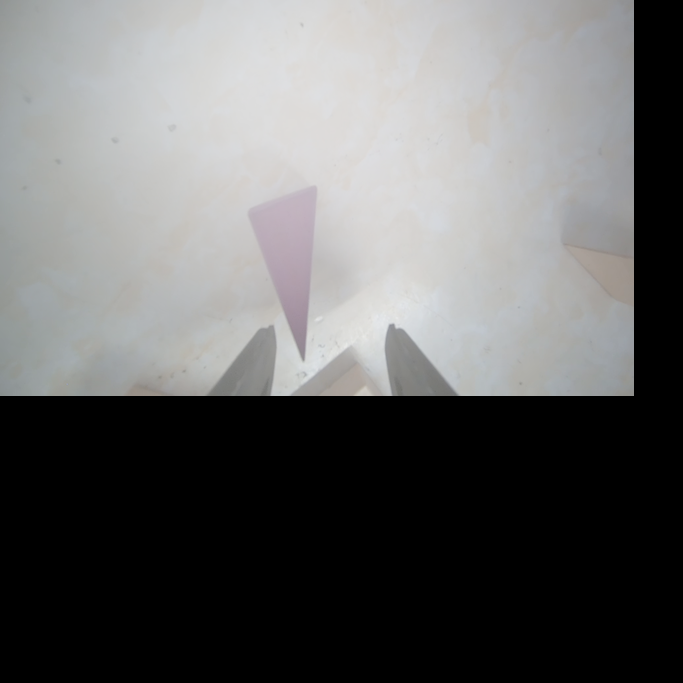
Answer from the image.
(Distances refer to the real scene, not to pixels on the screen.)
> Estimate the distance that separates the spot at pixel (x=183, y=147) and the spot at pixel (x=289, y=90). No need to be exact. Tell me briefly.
2 inches or so.
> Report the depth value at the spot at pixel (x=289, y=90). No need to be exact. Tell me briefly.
Around 4 inches.
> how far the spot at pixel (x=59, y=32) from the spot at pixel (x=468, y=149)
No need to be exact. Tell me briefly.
About 7 inches, straight-line.
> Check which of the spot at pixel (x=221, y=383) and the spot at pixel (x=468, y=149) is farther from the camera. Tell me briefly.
The spot at pixel (x=468, y=149) is further.
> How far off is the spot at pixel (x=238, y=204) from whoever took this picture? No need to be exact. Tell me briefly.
4 inches or so.
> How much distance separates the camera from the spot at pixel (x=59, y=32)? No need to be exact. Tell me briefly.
I'd estimate 3 inches.
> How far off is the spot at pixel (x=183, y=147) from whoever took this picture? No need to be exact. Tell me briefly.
Looks like 4 inches.
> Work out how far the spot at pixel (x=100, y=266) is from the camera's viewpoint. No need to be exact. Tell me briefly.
Depth: 4 inches.
